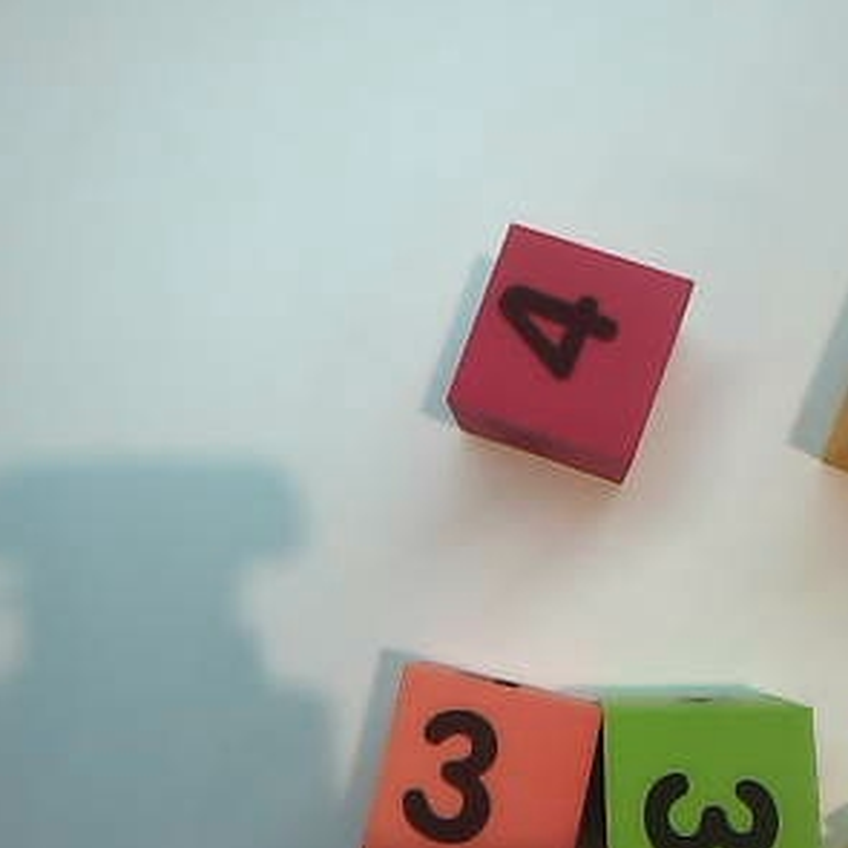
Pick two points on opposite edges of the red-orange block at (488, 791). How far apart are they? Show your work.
Actual size ≈ 4.9 cm
Opposite edges: (383, 767), (582, 814)
Apparent size = √((582 - 383)² + (814 - 767)²) = 204 px
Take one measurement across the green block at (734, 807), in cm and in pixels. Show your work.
Actual size ≈ 5.0 cm
Opposite edges: (608, 811), (818, 806)
Apparent size = √((818 - 608)² + (811 - 806)²) = 210 px
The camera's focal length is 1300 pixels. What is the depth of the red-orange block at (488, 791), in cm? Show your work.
Distance = focal length × actual size / apparent size = 1300 × 4.9 / 204 = 31.2 cm
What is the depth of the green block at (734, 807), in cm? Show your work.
Distance = focal length × actual size / apparent size = 1300 × 5.0 / 210 = 31.0 cm
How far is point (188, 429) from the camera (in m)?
0.390
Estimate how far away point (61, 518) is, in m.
0.388
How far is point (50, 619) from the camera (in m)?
0.383
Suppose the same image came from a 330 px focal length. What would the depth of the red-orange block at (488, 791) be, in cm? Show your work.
Distance = focal length × actual size / apparent size = 330 × 4.9 / 204 = 7.9 cm
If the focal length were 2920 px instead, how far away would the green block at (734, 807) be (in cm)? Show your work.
Distance = focal length × actual size / apparent size = 2920 × 5.0 / 210 = 69.5 cm
